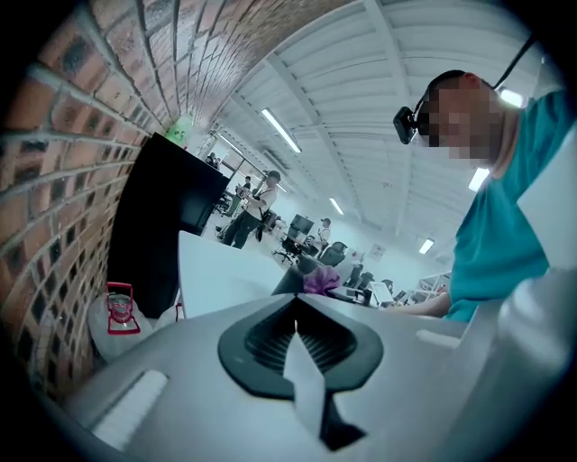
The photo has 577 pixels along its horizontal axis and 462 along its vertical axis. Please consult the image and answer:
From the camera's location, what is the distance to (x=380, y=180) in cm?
265.8

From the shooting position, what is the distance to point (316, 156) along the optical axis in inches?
129.54

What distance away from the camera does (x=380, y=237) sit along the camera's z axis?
408.4 cm

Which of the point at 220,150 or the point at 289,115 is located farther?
the point at 220,150

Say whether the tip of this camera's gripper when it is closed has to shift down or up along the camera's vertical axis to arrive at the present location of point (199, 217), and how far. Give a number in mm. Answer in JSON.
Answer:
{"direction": "up", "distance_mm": 112}

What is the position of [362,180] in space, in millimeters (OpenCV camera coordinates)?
(1778, -1224, 3057)

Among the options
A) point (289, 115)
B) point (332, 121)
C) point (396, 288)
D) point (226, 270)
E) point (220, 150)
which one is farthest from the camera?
point (220, 150)

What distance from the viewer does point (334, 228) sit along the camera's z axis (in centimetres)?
471.8

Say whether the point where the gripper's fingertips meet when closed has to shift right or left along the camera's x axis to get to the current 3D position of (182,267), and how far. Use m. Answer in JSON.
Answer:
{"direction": "left", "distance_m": 0.329}

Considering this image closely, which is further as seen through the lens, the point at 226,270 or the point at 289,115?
the point at 289,115

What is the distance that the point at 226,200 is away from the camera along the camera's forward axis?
13.269 feet

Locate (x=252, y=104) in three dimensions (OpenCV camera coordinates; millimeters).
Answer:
(-889, -2896, 2435)

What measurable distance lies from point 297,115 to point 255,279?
301.8 centimetres

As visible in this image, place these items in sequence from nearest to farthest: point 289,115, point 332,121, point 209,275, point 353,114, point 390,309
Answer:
point 390,309
point 209,275
point 353,114
point 332,121
point 289,115

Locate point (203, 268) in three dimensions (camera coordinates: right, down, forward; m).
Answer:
(-0.290, 0.130, 0.395)

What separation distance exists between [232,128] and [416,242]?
7029mm

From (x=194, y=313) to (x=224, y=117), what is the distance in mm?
5238

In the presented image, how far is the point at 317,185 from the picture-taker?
4.469 meters

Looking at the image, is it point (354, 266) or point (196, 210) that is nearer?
point (196, 210)

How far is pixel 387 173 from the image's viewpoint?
231.5 centimetres

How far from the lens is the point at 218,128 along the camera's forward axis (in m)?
3.692

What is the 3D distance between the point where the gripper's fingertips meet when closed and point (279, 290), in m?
0.356

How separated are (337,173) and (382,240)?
2658 mm

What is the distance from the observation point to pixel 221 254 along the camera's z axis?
1.828ft

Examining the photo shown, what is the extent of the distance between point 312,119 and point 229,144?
3.331 m

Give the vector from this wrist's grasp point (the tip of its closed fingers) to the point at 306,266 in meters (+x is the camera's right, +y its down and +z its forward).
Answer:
(0.042, 0.066, 0.314)

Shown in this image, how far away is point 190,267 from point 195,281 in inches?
2.50
